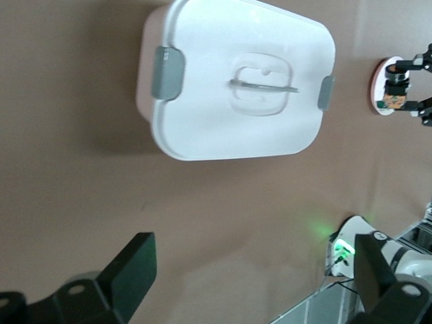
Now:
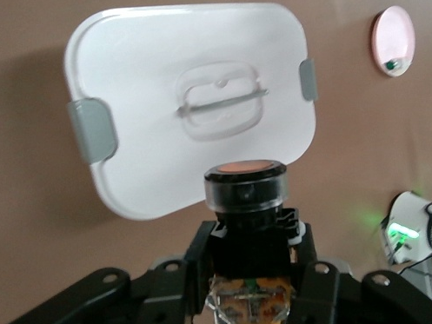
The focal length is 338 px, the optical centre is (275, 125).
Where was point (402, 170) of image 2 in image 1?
[361, 196]
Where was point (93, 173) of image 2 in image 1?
[155, 107]
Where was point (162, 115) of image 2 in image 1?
[218, 80]
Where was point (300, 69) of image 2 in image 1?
[323, 81]
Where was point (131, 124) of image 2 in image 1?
[195, 79]
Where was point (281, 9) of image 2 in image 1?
[325, 30]
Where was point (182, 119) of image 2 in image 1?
[229, 89]
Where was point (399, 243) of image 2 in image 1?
[340, 257]
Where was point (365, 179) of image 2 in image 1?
[331, 193]
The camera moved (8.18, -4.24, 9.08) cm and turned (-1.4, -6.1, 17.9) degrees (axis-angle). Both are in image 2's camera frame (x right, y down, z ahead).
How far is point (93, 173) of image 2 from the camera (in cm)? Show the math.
Same point in image 1: (155, 107)
Lens distortion: small
Without the rotation = (155, 107) rotated by (1.4, 6.1, -17.9) degrees = (193, 131)
Shift in x = 193 - 93 = 100 px
Pixels from centre = 193 - 275 = -82 px
Depth = (focal length * move right - pixels from centre * move ahead) / shift = (338 * 8.18 - (-82) * 9.08) / 100 = (2764.84 - (-744.56)) / 100 = 3509.4 / 100 = 35.1 cm
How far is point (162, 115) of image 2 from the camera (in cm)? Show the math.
Same point in image 1: (218, 80)
Lens distortion: small
Without the rotation = (218, 80) rotated by (1.4, 6.1, -17.9) degrees = (242, 86)
Shift in x = 242 - 162 = 80 px
Pixels from centre = 242 - 275 = -33 px
Depth = (focal length * move right - pixels from centre * move ahead) / shift = (338 * 8.18 - (-33) * 9.08) / 80 = (2764.84 - (-299.64)) / 80 = 3064.48 / 80 = 38.3 cm
